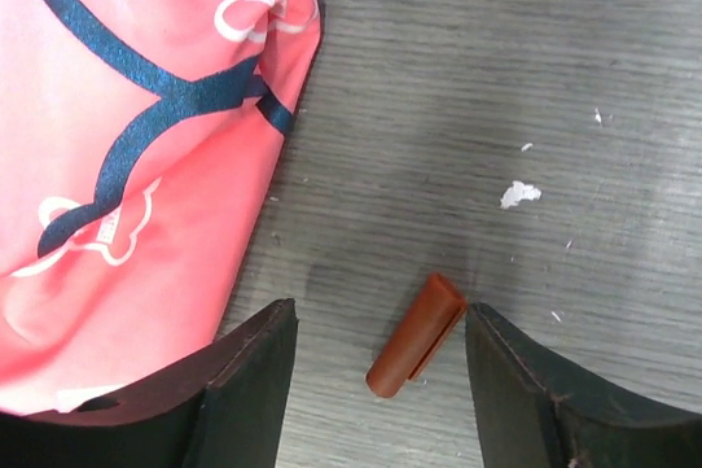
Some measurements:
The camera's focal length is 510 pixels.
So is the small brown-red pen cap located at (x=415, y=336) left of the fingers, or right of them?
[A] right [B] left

A

